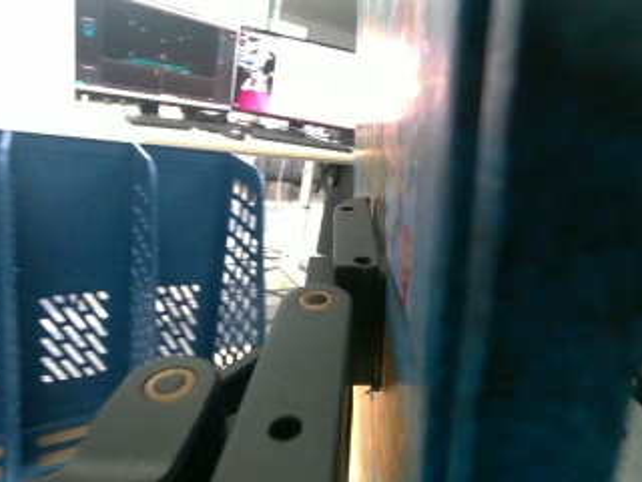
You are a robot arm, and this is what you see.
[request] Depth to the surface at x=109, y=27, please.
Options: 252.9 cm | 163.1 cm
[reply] 163.1 cm
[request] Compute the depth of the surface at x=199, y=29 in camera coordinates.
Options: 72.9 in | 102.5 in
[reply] 72.9 in
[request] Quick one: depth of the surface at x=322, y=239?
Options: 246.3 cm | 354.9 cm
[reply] 246.3 cm
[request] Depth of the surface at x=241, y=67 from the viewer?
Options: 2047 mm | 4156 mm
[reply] 2047 mm
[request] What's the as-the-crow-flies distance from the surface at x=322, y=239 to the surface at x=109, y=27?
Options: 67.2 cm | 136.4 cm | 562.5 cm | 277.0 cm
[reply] 136.4 cm
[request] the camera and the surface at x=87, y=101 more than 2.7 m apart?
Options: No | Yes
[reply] No
